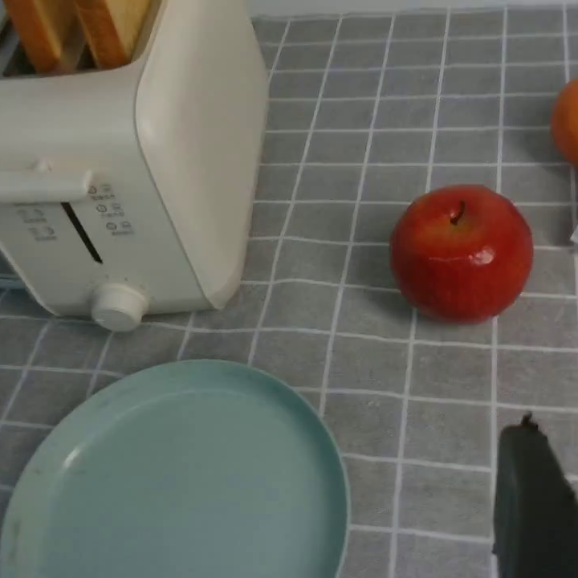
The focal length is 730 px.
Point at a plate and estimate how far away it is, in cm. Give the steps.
Position in the image: (181, 484)
Edges: (25, 469), (343, 469)
Apparent span = 343 - 25 = 318 px
Real span ≈ 18.2 cm
Depth = focal length × real span / apparent span = 730 × 18.2 / 318 = 41.8 cm
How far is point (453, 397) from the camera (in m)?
0.410
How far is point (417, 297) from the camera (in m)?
0.412
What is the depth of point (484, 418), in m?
0.399
